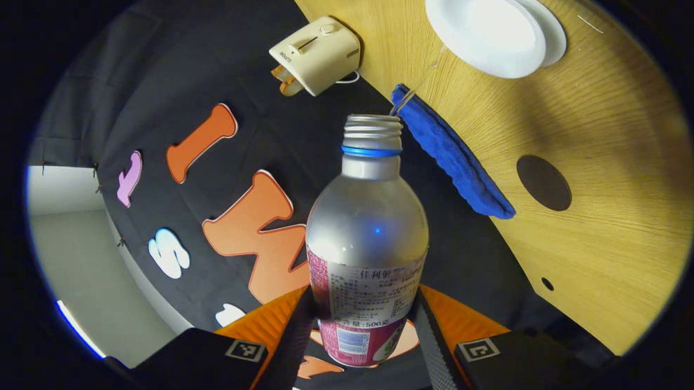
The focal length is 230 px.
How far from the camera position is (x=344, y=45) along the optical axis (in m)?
0.359

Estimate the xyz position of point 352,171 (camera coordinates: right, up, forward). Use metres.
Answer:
(0.002, 0.012, 0.101)

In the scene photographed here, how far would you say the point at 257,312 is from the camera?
0.099 m

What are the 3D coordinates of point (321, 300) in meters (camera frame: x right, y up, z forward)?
(-0.015, -0.066, 0.112)

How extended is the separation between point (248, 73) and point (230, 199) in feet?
1.428

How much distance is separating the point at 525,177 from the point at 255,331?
359mm

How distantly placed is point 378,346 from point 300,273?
19.61 inches

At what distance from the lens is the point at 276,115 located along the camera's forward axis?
0.578 metres

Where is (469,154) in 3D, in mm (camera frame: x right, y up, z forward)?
(220, 84, 355)

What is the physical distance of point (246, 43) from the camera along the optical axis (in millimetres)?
478

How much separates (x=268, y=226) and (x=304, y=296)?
49.6 cm

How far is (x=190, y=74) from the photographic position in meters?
0.511

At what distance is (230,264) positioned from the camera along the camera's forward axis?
61.3 cm

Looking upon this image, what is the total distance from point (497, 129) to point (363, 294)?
289mm

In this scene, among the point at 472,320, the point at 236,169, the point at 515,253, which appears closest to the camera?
the point at 472,320

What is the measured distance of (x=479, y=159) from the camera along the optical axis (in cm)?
34.9

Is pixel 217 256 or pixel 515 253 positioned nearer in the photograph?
pixel 515 253

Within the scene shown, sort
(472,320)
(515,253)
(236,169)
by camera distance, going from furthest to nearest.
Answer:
(236,169), (515,253), (472,320)

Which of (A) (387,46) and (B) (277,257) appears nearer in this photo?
(A) (387,46)

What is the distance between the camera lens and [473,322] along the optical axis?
0.266ft

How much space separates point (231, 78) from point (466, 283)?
3.197 ft

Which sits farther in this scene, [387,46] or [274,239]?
[274,239]

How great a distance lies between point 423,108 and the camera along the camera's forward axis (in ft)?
1.273
